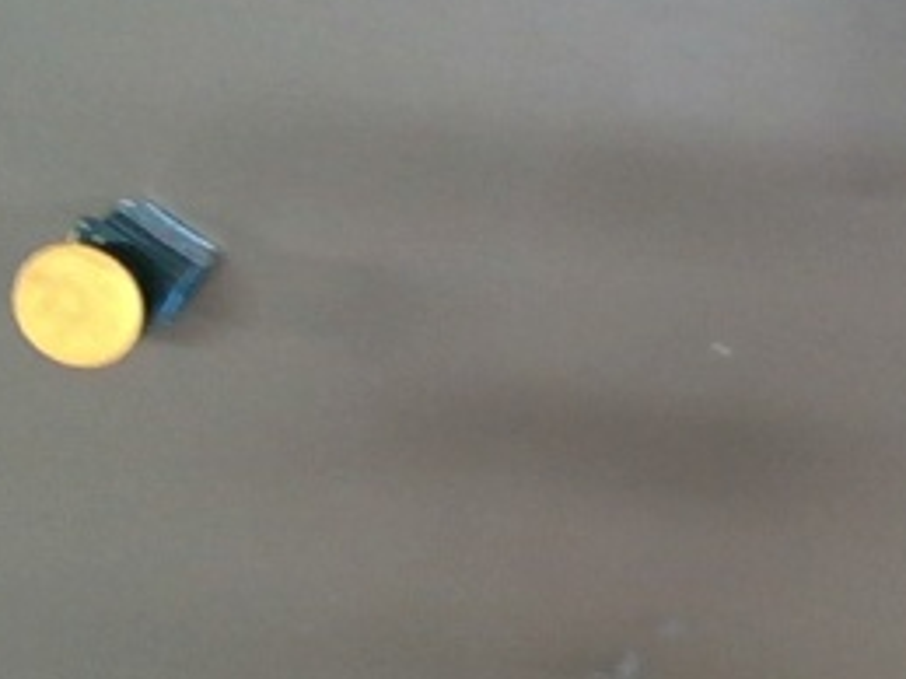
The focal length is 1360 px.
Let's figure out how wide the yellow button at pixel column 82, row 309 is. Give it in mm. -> My estimate is 40 mm.
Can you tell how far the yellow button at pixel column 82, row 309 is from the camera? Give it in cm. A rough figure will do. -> 42 cm, roughly.
